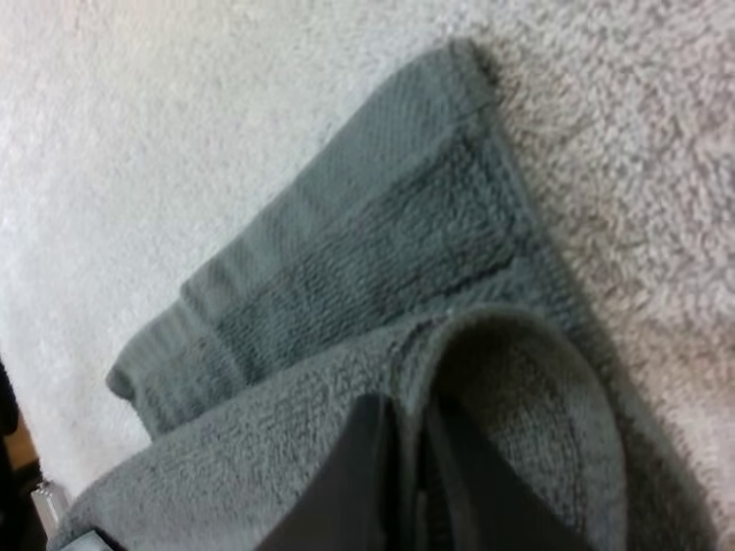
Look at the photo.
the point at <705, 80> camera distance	110 millimeters
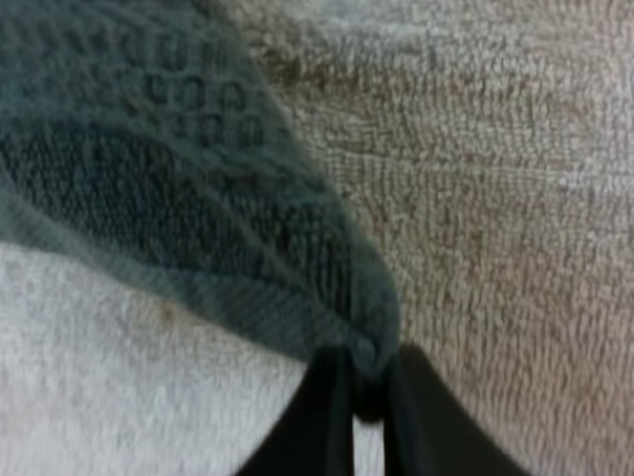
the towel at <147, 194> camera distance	145 millimeters
